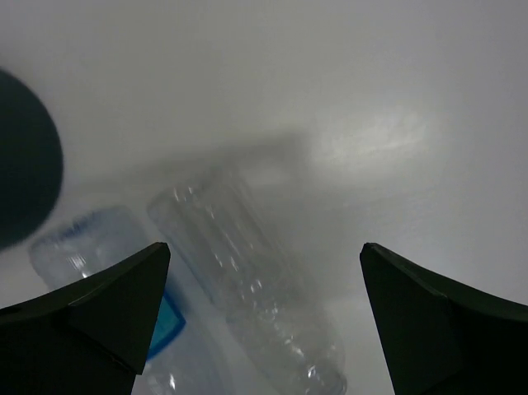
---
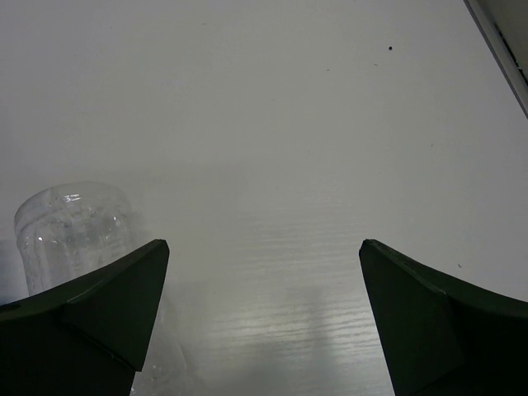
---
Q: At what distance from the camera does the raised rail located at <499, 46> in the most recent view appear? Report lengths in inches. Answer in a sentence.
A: It's roughly 13.5 inches from the lens.
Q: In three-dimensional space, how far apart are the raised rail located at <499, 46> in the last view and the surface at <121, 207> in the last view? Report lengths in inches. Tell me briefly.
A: 16.1 inches or so.
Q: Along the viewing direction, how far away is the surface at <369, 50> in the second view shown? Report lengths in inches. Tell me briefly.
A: 12.6 inches from the camera.
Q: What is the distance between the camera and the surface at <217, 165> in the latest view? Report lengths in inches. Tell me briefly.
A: About 10.1 inches.
